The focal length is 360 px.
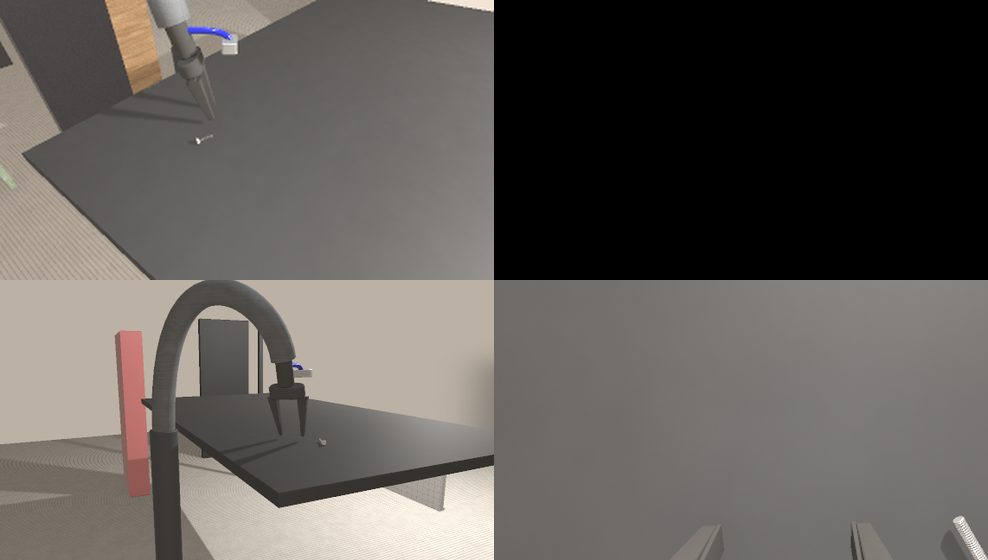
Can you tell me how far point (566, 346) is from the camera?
0.20 metres

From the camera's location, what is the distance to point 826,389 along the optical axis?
18.0 cm

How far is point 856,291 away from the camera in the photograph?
178mm

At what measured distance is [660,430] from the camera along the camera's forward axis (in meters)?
0.20

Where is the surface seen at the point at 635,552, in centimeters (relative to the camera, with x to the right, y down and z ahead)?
(-5.0, 6.7, 19.7)

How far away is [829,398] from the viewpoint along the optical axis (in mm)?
180

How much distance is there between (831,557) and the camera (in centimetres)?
17.8

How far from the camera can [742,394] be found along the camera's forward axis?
0.19 meters

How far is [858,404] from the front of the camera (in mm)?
177

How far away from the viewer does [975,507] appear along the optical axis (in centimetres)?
16.5
